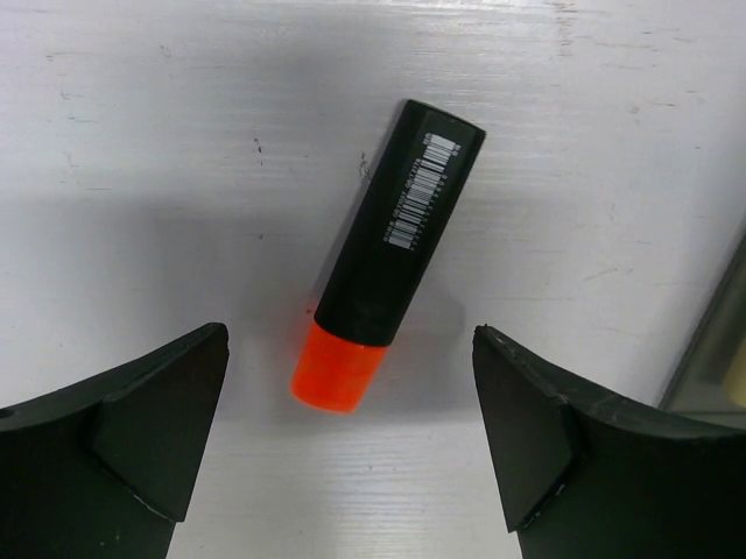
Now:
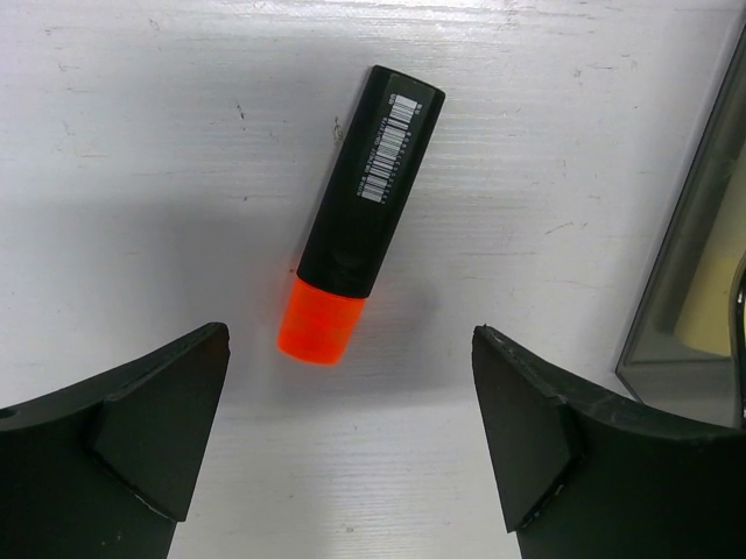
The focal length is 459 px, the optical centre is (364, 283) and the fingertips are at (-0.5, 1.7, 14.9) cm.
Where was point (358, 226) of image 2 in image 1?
[383, 274]
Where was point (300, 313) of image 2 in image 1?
[316, 360]
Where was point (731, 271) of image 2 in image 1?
out of view
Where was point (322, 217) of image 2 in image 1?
[344, 261]
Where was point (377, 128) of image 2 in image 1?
[408, 170]
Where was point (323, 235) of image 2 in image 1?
[344, 281]
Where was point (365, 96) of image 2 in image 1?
[396, 133]
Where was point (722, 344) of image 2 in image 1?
out of view
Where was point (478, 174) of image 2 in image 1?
[515, 215]
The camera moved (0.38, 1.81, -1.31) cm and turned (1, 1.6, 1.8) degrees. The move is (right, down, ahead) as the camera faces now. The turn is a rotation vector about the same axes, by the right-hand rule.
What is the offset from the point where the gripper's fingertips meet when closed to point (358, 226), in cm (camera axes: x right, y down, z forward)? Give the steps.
Same point in image 1: (383, 274)
Lens distortion: small
Corrected for the turn = (383, 274) rotated by (-1, -1.6, -1.8) degrees = (370, 282)
Disparity in y = 282 − 226 = 56 px
Pixels from centre = 282 − 283 = -1 px
Depth = (focal length × move down − pixels from centre × move ahead) / disparity = (459 × 1.81 − (-1) × (-1.31)) / 56 = (830.79 − 1.31) / 56 = 829.48 / 56 = 14.8 cm
Right of the camera = (x − centre x) × depth / focal length = (358 − 364) × 14.8 / 459 = -0.2 cm
Down from the camera = (y − centre y) × depth / focal length = (226 − 283) × 14.8 / 459 = -1.8 cm
From the fingertips = (right, down, depth) − fingertips = (-0.2, -1.8, 14.8) − (-0.5, 1.7, 14.9) = (0.3, -3.5, -0.1) cm
Would closing now pinch that exact spot? no
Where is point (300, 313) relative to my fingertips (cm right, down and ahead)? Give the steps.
Same point in image 1: (316, 360)
Lens distortion: small
Corrected for the turn = (316, 360) rotated by (-1, -1.6, -1.8) degrees = (305, 370)
Disparity in y = 370 − 313 = 57 px
Pixels from centre = 370 − 283 = 87 px
Depth = (focal length × move down − pixels from centre × move ahead) / disparity = (459 × 1.81 − 87 × (-1.31)) / 57 = (830.79 − (-113.97)) / 57 = 944.76 / 57 = 16.6 cm
Right of the camera = (x − centre x) × depth / focal length = (300 − 364) × 16.6 / 459 = -2.3 cm
Down from the camera = (y − centre y) × depth / focal length = (313 − 283) × 16.6 / 459 = 1.1 cm
From the fingertips = (right, down, depth) − fingertips = (-2.3, 1.1, 16.6) − (-0.5, 1.7, 14.9) = (-1.8, -0.6, 1.7) cm
Would closing now pinch that exact spot? maybe
